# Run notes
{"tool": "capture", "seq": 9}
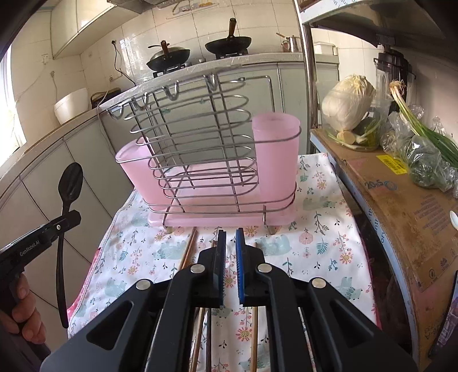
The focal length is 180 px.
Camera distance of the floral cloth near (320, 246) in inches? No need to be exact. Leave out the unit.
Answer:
9
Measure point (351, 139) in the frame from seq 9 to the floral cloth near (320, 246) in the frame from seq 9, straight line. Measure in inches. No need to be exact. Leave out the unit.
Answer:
12
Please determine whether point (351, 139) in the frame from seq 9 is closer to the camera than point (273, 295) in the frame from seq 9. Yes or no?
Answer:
no
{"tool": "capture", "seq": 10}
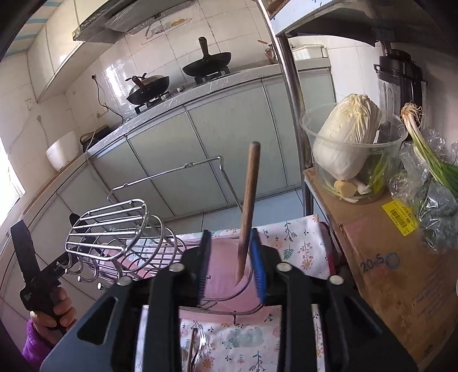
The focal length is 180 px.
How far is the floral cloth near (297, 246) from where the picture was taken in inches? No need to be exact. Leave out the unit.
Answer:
12
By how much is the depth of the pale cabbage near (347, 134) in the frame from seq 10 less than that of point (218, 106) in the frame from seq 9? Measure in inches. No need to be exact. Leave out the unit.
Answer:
25
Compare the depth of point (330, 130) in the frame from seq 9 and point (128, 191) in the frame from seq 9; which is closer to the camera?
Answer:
point (330, 130) in the frame from seq 9
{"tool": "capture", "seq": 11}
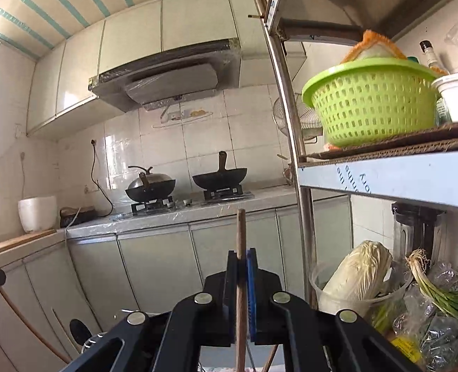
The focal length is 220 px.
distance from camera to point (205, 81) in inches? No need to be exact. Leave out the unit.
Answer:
51
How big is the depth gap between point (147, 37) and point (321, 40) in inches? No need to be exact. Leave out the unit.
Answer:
23
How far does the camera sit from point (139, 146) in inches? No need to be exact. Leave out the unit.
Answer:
58
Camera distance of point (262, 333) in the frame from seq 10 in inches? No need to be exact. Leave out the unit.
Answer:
8
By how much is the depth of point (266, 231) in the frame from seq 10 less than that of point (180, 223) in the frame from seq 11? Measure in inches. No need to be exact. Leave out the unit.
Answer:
24
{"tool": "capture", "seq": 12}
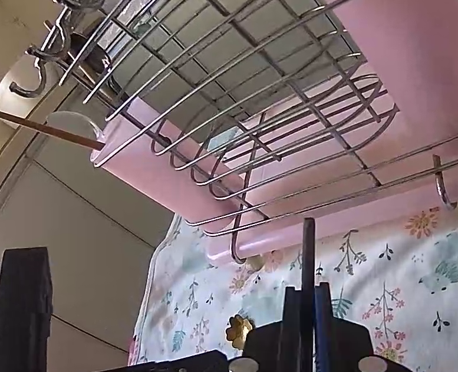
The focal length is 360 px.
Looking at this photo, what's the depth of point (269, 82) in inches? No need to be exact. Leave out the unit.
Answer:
41
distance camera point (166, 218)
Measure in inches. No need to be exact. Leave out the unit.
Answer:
49
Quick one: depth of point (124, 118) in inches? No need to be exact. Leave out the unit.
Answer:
10
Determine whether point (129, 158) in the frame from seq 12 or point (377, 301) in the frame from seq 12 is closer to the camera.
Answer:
point (377, 301) in the frame from seq 12
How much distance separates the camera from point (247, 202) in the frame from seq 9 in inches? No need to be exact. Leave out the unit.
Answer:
11
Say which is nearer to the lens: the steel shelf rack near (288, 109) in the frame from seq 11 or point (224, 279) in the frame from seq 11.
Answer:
point (224, 279) in the frame from seq 11
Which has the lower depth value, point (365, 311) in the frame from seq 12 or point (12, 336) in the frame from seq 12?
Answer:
point (12, 336) in the frame from seq 12
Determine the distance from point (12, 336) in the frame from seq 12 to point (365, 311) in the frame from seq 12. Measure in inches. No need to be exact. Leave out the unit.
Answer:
8
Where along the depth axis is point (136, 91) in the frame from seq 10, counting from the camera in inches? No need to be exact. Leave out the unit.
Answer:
33
